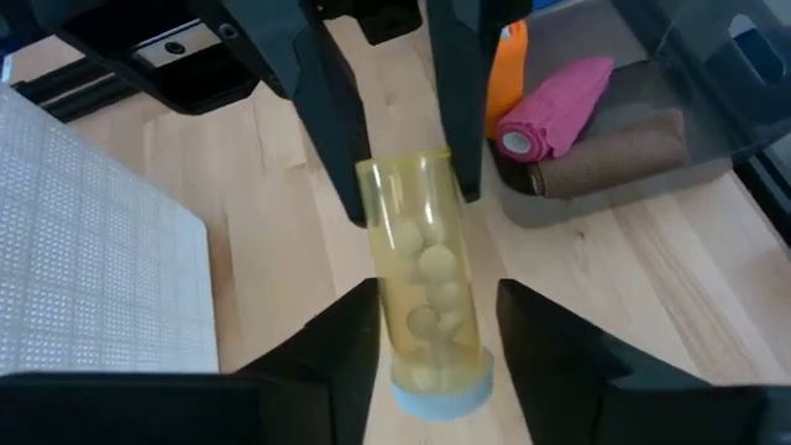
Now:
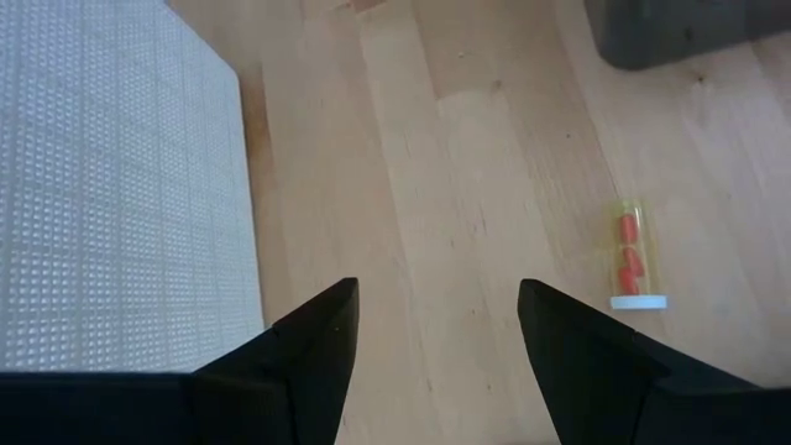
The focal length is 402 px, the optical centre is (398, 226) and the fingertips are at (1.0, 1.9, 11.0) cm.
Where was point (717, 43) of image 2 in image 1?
[590, 210]
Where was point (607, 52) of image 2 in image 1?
[512, 216]
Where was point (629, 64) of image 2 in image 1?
[529, 225]
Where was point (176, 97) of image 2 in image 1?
[151, 263]
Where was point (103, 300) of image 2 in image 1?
out of view
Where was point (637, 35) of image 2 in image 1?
[529, 208]
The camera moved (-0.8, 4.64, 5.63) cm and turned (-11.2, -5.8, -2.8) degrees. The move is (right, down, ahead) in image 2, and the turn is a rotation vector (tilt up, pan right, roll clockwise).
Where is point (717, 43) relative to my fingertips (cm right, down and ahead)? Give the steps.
Match in image 1: (590, 210)
Lens distortion: small
Corrected for the turn = (590, 210) rotated by (11.2, 5.8, 2.8) degrees = (651, 138)
Shift in y = 138 - 43 = 95 px
Pixels from centre = 138 - 226 = -88 px
Depth = (focal length * move down - pixels from centre * move ahead) / shift = (402 * 4.64 - (-88) * 5.63) / 95 = (1865.28 - (-495.44)) / 95 = 2360.72 / 95 = 24.8 cm
Right of the camera ≈ 20.0 cm
Down from the camera ≈ -11.5 cm
Offset = (right, down, depth) - fingertips = (20.0, -11.5, 24.8) - (1.0, 1.9, 11.0) = (19.0, -13.4, 13.8) cm
Between the fingers? no
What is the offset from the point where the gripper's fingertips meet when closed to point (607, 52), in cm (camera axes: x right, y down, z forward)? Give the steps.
Match in image 1: (512, 216)
Lens distortion: small
Corrected for the turn = (512, 216) rotated by (11.2, 5.8, 2.8) degrees = (563, 141)
Shift in y = 141 - 52 = 89 px
Pixels from centre = 141 - 226 = -85 px
Depth = (focal length * move down - pixels from centre * move ahead) / shift = (402 * 4.64 - (-85) * 5.63) / 89 = (1865.28 - (-478.55)) / 89 = 2343.83 / 89 = 26.3 cm
Right of the camera ≈ 13.8 cm
Down from the camera ≈ -11.6 cm
Offset = (right, down, depth) - fingertips = (13.8, -11.6, 26.3) - (1.0, 1.9, 11.0) = (12.8, -13.5, 15.3) cm
Between the fingers? no
